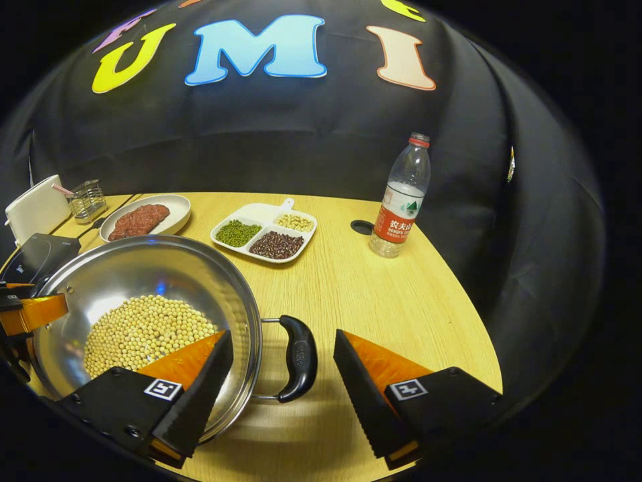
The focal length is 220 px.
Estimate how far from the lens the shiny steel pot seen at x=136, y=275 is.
196 mm
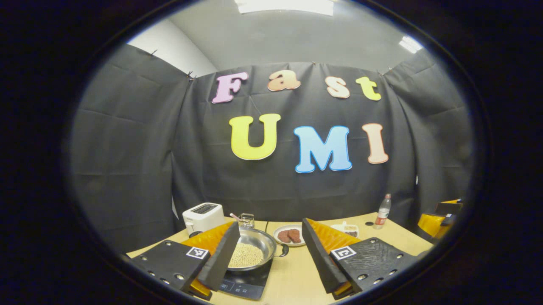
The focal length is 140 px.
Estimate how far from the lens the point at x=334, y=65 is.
891 mm
